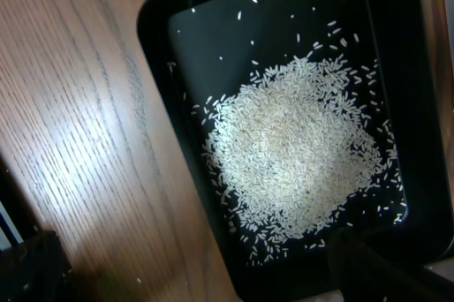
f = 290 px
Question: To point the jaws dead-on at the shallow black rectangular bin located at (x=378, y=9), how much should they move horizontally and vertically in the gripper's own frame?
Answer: 14.4 cm right, 6.9 cm up.

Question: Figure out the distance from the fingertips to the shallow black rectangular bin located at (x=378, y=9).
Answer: 23.6 cm.

